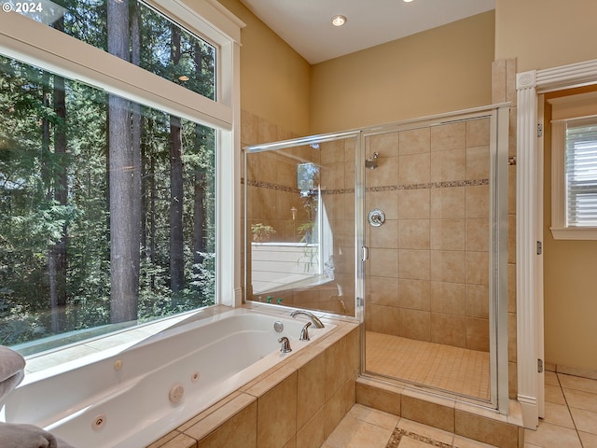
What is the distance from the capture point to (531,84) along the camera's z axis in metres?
1.92

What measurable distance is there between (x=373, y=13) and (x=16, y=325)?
315 cm

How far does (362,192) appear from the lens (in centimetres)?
234

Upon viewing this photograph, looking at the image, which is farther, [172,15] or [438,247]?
[438,247]

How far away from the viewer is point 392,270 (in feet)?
9.37

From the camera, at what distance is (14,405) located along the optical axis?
124 centimetres

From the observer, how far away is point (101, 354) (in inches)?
62.6

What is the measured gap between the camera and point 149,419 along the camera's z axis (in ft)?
5.21

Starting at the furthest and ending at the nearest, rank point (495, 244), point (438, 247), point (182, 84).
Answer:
point (438, 247) → point (182, 84) → point (495, 244)

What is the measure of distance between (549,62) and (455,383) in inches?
79.9

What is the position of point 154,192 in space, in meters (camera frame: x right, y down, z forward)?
(-0.95, -0.21, 2.12)

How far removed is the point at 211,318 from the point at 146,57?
1.73 m

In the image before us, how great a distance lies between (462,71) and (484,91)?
0.86ft

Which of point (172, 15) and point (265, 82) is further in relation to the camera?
point (265, 82)

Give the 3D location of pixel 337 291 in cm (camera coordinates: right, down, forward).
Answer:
(31, 55, 261)

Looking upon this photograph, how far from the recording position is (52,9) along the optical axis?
158cm

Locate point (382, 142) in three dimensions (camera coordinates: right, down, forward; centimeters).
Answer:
(68, -65, 259)

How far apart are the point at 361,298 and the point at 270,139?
1608mm

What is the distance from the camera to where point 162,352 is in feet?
5.91

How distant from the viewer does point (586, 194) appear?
98.7 inches

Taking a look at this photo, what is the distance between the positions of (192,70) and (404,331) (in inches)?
106

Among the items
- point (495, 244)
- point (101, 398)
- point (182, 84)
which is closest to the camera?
point (101, 398)

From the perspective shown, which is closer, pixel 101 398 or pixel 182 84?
pixel 101 398
